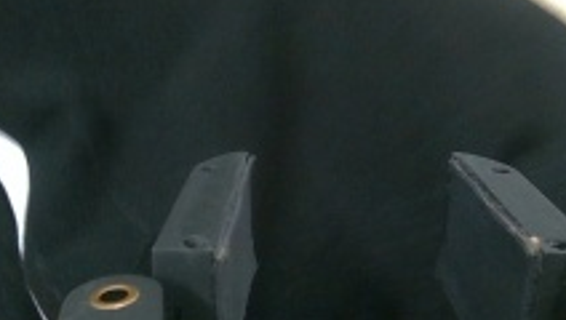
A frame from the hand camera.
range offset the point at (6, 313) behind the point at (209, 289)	102 mm
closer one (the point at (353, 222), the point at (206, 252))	The point at (206, 252)
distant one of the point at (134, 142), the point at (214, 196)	The point at (134, 142)
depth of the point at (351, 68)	216 mm
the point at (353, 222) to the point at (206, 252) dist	126 mm
